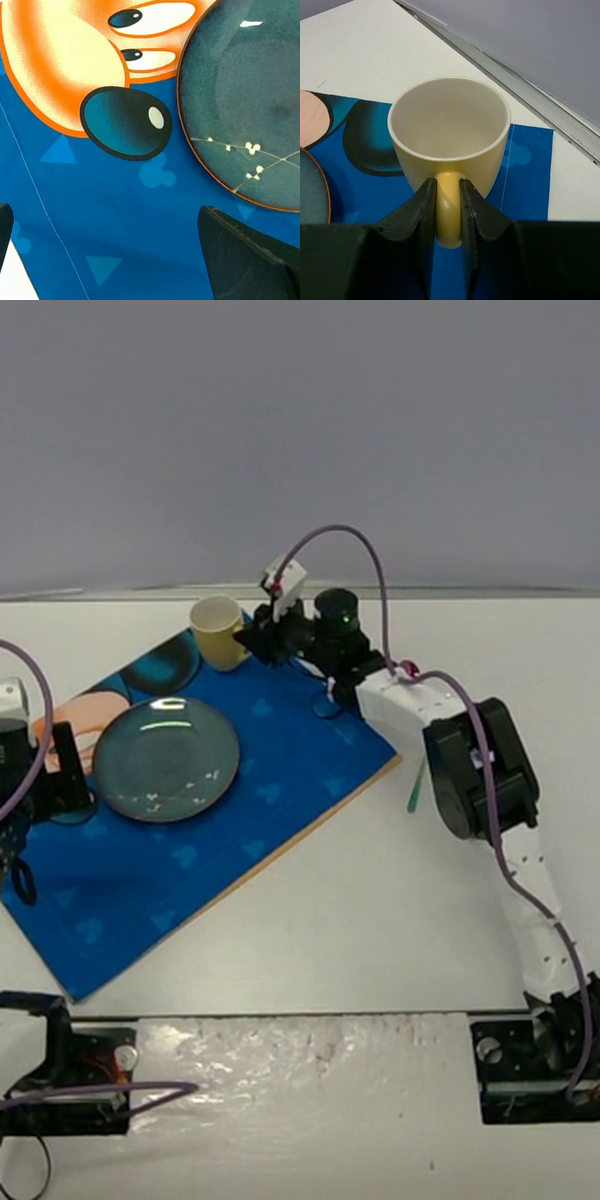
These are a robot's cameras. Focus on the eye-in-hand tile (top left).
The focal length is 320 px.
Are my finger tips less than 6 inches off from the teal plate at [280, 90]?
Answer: nope
